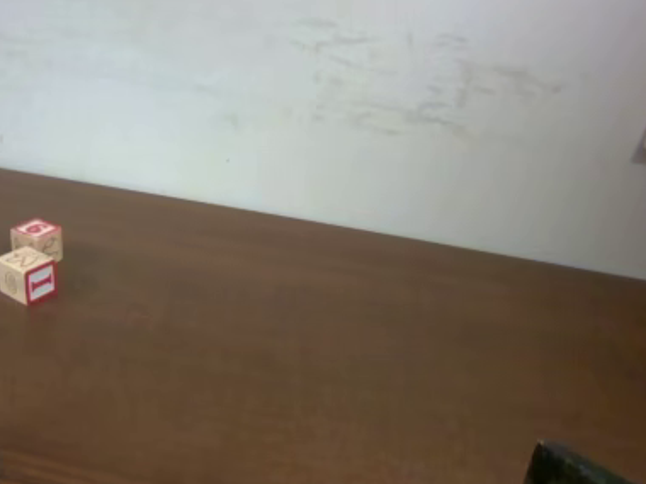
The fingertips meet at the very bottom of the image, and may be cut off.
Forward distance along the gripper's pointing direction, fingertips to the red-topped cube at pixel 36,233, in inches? 13.8 in
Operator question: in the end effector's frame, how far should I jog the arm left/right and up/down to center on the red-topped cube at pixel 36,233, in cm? left 18.4 cm, down 9.3 cm
